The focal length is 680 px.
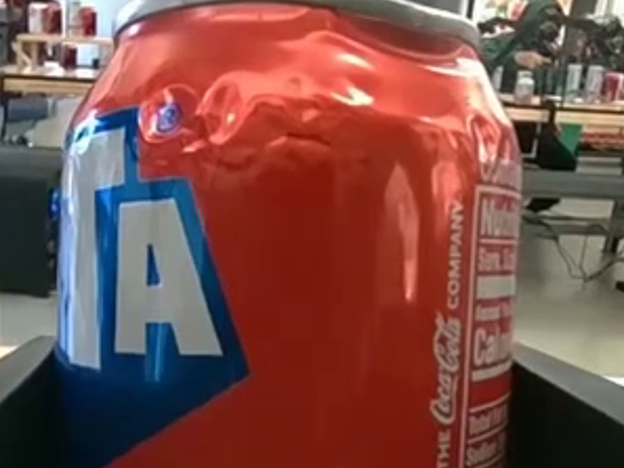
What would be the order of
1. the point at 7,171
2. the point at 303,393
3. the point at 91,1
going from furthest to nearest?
the point at 91,1, the point at 7,171, the point at 303,393

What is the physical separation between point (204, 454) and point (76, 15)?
346.5 cm

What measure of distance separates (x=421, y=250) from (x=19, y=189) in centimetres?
274.6

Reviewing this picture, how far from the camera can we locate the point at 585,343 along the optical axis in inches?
112.03

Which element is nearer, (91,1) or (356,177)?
(356,177)

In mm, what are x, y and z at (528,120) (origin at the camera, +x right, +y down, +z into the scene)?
(984, -523, 3309)

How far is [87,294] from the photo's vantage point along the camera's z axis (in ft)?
0.258

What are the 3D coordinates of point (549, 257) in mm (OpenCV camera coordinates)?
(1247, 126, 3818)

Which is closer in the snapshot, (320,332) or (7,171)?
(320,332)

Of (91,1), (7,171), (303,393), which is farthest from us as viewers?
(91,1)

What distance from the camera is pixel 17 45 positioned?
9.729 feet

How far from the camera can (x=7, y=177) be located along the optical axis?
2.534 metres

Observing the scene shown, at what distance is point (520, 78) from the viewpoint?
357.8cm

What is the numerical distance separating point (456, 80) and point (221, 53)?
2.9cm

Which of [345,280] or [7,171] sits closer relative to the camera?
[345,280]

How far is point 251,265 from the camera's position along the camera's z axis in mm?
72

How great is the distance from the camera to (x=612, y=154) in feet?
12.787

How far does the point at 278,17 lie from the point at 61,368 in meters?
0.051

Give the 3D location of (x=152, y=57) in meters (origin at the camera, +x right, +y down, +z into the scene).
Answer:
(-0.019, -0.021, 0.081)

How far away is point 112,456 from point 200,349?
17 mm

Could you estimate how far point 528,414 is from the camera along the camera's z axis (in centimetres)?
9.5

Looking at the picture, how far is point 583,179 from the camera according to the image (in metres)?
3.424

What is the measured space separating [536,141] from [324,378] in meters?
3.693
